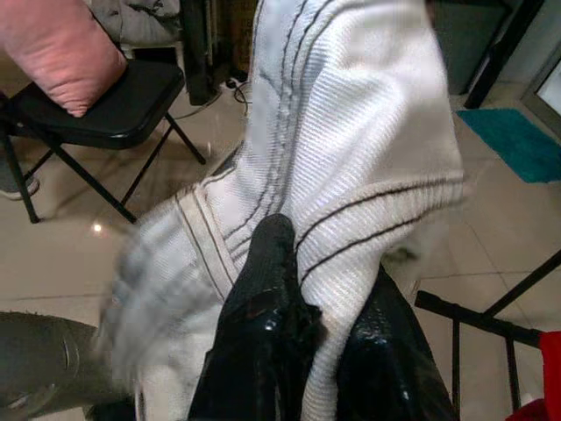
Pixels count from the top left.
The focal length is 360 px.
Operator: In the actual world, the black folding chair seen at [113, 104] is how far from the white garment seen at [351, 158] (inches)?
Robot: 37 in
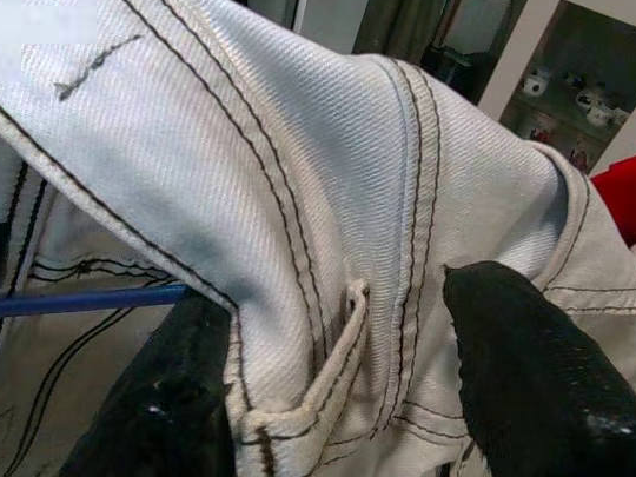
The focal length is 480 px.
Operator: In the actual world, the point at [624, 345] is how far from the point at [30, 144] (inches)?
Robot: 7 in
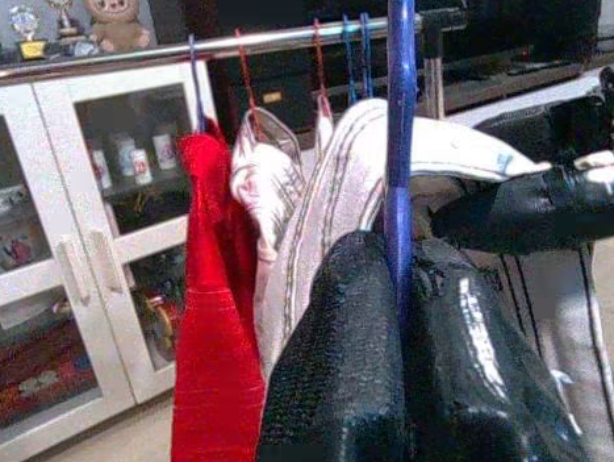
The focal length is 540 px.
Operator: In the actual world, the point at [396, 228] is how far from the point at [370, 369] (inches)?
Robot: 1 in
